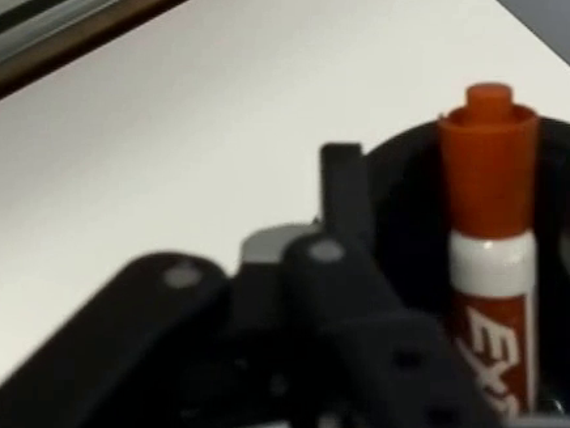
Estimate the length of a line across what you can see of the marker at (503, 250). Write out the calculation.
Real size ≈ 1.6 cm
Edges: (449, 250), (536, 250)
Size in pixels = 536 - 449 = 87 px
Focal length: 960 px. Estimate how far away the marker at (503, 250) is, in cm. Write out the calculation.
Depth = focal length · real size / size in pixels = 960 · 1.6 / 87 = 17.7 cm
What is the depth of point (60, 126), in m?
0.28
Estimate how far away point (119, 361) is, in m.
0.10
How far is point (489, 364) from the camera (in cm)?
17.4
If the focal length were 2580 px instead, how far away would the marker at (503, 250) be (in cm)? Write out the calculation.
Depth = focal length · real size / size in pixels = 2580 · 1.6 / 87 = 47.4 cm
